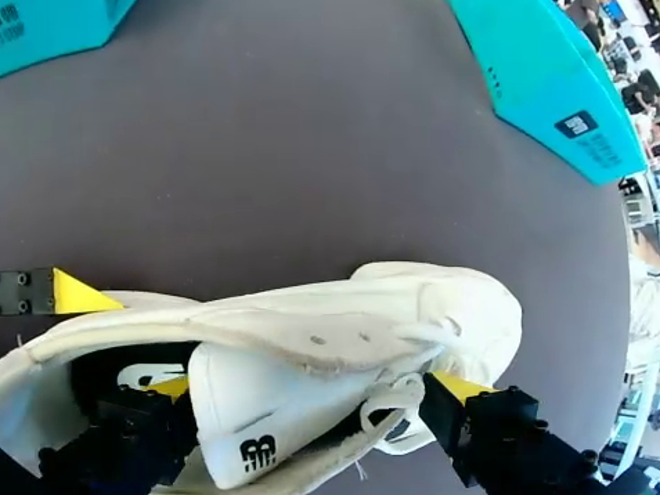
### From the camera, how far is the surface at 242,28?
Somewhere near 19.2 cm.

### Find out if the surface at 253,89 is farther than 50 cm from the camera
no

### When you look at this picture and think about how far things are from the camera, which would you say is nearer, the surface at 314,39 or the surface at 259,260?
The surface at 259,260, I think.

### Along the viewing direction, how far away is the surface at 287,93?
Its depth is about 19.4 cm.

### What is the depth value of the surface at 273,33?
20.0 cm.

